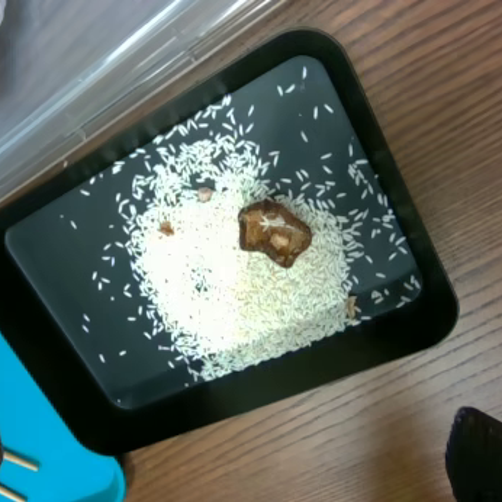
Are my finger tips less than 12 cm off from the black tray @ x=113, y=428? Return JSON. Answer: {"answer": false}
